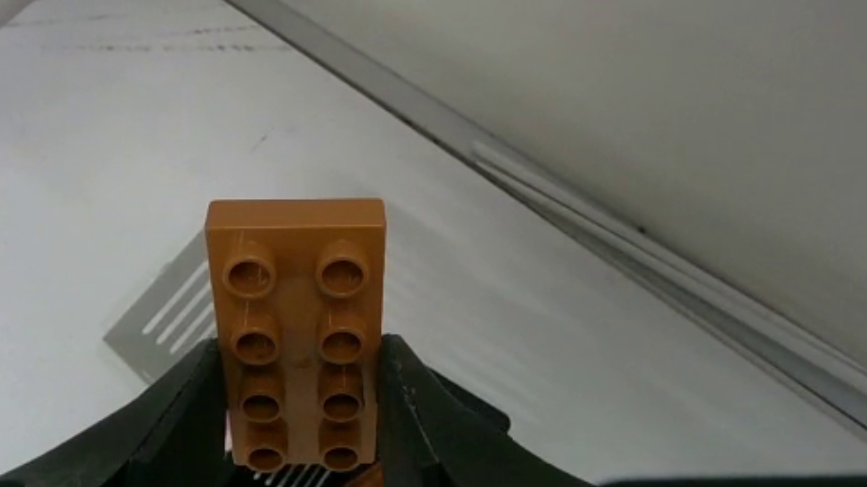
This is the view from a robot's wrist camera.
Would a ruler show the small orange-brown studded plastic brick as wider than 2 cm? (Y/N)
Answer:
Y
